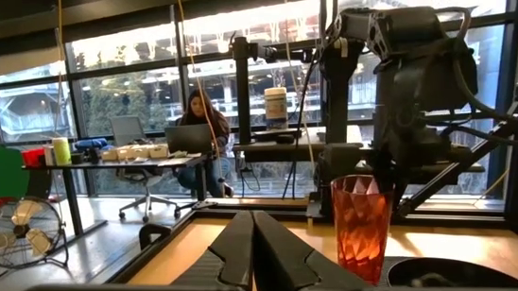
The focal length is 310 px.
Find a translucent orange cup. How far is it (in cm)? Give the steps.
Pixel: (360, 227)
Endpoints: (335, 229), (388, 229)
Size in pixels = 388 - 335 = 53 px
True size ~ 7.5 cm
Depth = focal length * true size / size in pixels = 310 * 7.5 / 53 = 43.9 cm
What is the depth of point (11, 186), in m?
2.982
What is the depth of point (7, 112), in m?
3.910
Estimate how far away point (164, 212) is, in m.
3.096
